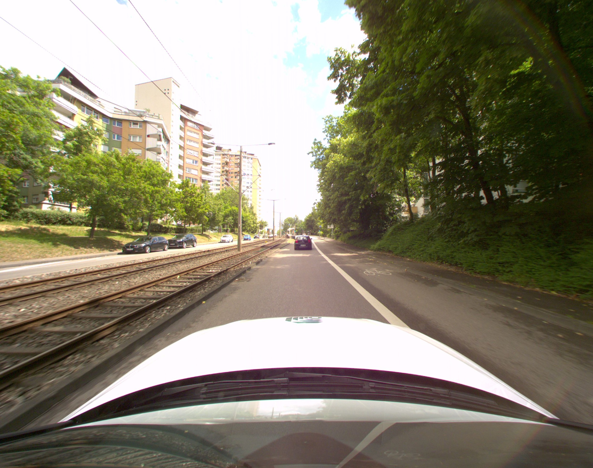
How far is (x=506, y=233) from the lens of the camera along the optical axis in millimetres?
6979

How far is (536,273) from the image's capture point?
18.8 ft

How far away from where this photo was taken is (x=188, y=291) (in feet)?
20.0

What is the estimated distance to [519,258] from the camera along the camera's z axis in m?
6.37

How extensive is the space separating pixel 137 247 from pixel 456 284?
21.3 metres

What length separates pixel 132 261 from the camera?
39.0ft

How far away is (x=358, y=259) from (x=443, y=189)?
594cm

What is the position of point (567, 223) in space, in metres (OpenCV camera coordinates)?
(7.88, -0.26, 6.54)

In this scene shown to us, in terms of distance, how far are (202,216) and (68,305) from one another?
1375 inches

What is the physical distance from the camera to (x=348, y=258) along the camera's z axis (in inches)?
542

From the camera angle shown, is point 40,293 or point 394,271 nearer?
point 40,293

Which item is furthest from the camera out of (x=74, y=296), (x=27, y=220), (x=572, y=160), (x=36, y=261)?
(x=27, y=220)

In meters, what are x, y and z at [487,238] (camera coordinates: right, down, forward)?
(6.66, 0.19, 7.92)

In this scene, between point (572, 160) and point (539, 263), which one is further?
point (572, 160)

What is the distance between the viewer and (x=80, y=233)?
77.3 ft

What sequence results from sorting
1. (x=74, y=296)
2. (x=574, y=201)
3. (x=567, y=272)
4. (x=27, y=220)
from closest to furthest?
(x=567, y=272) < (x=74, y=296) < (x=574, y=201) < (x=27, y=220)

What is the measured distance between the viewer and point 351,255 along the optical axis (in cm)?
1565

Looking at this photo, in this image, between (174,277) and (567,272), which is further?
(174,277)

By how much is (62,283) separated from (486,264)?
13.9 meters

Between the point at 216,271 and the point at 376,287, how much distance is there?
6706 mm

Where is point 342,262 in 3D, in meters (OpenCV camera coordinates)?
(2.22, 1.55, 11.79)

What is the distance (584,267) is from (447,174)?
4.57 m

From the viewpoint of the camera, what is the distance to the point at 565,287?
5.04 m
